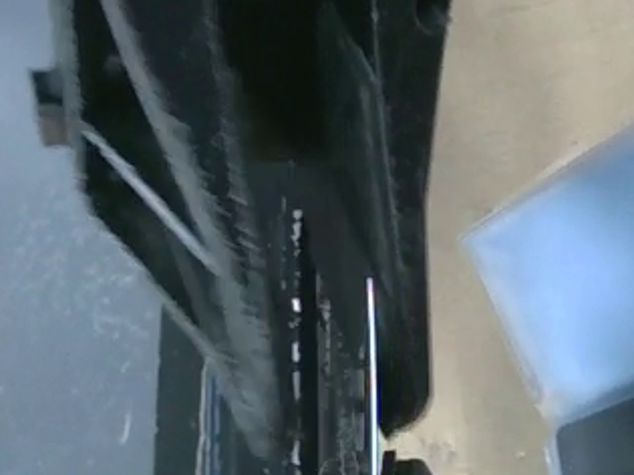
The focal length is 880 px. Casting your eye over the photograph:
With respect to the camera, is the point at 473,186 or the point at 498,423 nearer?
the point at 498,423

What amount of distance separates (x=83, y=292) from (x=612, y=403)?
387mm

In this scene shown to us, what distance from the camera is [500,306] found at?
0.836ft

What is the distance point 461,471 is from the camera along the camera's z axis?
28.5 cm

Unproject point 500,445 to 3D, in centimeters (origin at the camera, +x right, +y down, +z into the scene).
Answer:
(5.9, 6.7, 27.4)

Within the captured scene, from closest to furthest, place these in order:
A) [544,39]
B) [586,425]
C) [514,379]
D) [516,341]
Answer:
1. [586,425]
2. [516,341]
3. [514,379]
4. [544,39]

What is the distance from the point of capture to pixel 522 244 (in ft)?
0.817

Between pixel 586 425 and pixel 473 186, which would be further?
pixel 473 186

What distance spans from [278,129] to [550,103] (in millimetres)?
129

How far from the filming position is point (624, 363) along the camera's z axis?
0.225 m

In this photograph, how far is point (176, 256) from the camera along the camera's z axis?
187 mm

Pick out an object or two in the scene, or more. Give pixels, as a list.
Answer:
- thin dark credit card (371, 357)

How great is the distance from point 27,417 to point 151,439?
0.171 m

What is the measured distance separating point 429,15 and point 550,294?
0.107m

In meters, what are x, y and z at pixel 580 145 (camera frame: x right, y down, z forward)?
(0.084, -0.029, 0.273)

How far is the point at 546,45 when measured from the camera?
0.294 metres

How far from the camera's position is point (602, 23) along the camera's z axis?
0.906 ft

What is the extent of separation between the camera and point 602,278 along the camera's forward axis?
0.231 m
